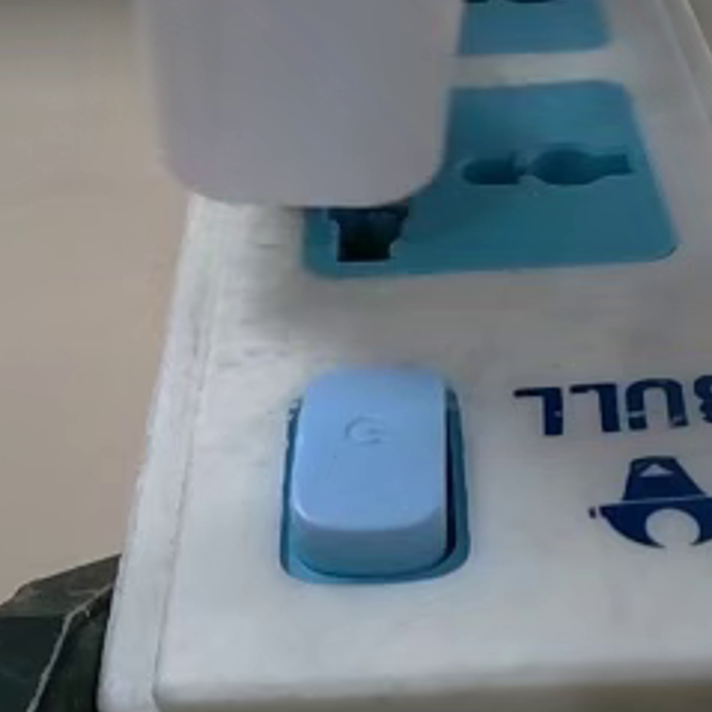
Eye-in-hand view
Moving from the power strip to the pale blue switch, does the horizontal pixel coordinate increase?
no
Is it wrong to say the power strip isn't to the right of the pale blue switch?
yes
